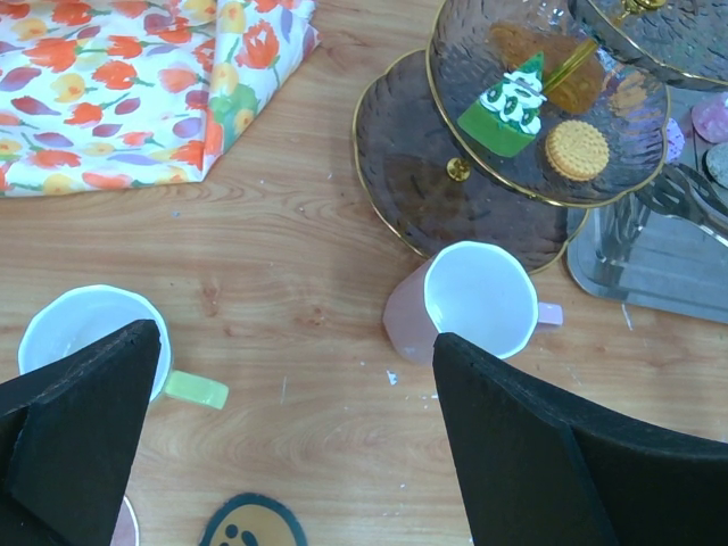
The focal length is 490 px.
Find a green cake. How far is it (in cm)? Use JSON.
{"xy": [498, 120], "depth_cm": 33.4}
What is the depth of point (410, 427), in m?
0.411
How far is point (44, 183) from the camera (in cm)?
38.2
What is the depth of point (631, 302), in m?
0.476
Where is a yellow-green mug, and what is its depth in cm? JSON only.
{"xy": [92, 309], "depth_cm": 29.1}
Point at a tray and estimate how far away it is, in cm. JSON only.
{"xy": [645, 261], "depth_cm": 49.6}
